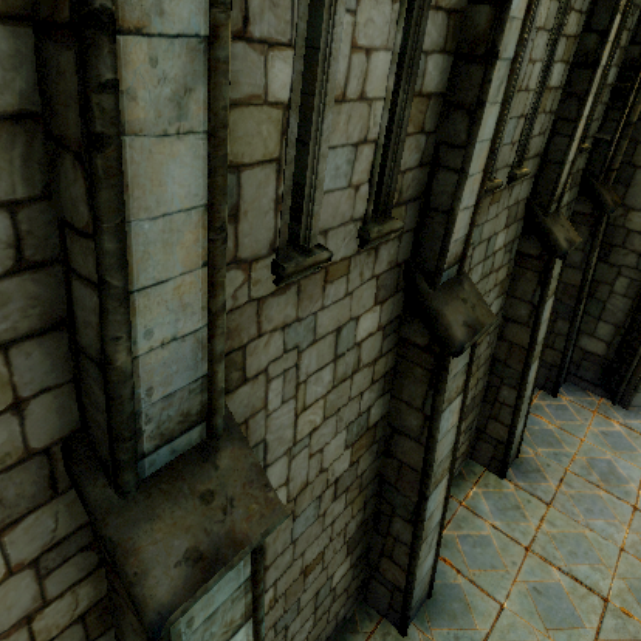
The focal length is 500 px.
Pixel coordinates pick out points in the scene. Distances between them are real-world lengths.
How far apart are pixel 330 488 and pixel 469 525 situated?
4277 mm

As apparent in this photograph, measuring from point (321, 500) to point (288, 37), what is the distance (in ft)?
13.2

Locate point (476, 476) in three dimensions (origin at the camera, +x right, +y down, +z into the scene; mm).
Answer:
(2718, 2681, 9127)

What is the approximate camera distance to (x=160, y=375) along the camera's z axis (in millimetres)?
2293

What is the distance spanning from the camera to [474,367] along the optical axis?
7743 millimetres

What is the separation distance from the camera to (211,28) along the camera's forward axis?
1708mm

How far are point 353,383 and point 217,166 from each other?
9.80 ft

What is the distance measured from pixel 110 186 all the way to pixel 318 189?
5.44 ft

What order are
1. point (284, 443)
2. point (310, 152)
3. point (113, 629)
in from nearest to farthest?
point (310, 152), point (113, 629), point (284, 443)

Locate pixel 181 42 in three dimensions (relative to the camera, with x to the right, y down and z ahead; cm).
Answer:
(-49, -99, 165)

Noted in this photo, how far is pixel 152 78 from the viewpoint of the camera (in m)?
1.63

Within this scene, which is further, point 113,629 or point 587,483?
point 587,483

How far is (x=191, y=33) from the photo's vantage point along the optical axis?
65.6 inches

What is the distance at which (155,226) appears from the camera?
191 cm

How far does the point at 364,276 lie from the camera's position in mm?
4103

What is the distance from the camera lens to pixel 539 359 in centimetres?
860

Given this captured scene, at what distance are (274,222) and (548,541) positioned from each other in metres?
7.63

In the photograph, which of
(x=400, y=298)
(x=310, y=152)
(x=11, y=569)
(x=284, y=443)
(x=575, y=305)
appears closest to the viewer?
(x=11, y=569)

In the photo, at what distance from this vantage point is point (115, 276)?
1.83m

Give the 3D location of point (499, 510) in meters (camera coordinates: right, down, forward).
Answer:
(2.92, 3.06, 8.60)

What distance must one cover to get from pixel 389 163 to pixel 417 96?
522mm

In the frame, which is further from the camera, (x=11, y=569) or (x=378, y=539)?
(x=378, y=539)

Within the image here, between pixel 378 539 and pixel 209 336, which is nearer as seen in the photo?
pixel 209 336
